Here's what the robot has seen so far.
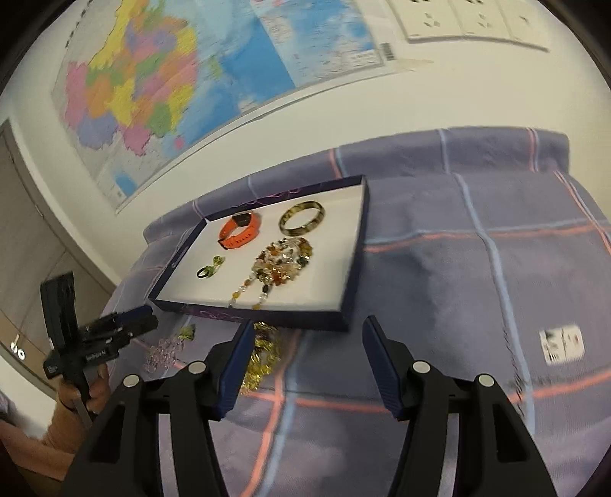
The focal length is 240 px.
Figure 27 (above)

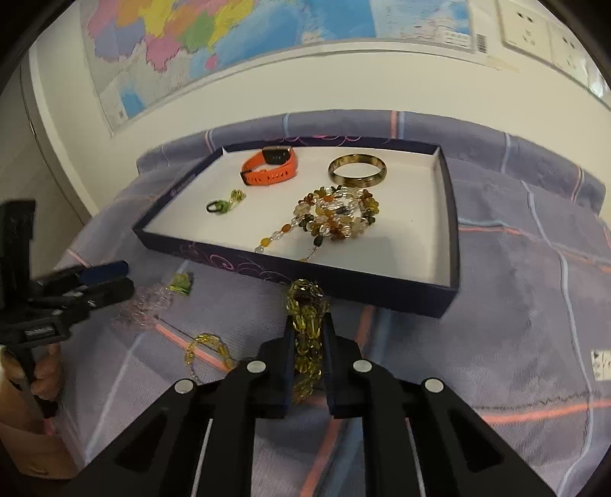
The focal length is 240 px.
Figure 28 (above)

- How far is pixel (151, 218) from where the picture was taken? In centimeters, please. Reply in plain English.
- From the lens, pixel (151, 218) is about 22.8 cm away.
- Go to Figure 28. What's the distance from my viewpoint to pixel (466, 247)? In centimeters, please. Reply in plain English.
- Pixel (466, 247) lies at roughly 14.9 cm from the camera.
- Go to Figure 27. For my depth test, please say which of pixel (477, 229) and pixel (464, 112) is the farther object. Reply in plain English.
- Of pixel (477, 229) and pixel (464, 112), the one sitting further away is pixel (464, 112).
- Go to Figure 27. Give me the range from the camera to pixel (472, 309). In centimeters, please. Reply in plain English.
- The depth of pixel (472, 309) is 13.7 cm.
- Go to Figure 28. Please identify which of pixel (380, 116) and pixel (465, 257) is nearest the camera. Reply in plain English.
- Comparing pixel (380, 116) with pixel (465, 257), the nearer to the camera is pixel (465, 257).
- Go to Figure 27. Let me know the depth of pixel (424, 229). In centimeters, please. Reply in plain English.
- Looking through the camera, pixel (424, 229) is about 20.4 cm away.
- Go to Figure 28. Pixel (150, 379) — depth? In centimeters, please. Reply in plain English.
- Pixel (150, 379) lies at roughly 12.6 cm from the camera.
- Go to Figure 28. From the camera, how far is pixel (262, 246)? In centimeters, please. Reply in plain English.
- Pixel (262, 246) lies at roughly 18.6 cm from the camera.
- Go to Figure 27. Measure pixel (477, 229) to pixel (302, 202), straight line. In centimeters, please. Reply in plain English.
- Pixel (477, 229) and pixel (302, 202) are 22.3 cm apart.
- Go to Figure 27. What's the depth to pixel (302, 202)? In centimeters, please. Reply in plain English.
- As far as I can tell, pixel (302, 202) is 31.4 cm from the camera.
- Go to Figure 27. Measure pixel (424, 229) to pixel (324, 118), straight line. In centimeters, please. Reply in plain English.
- The distance of pixel (424, 229) from pixel (324, 118) is about 23.4 cm.
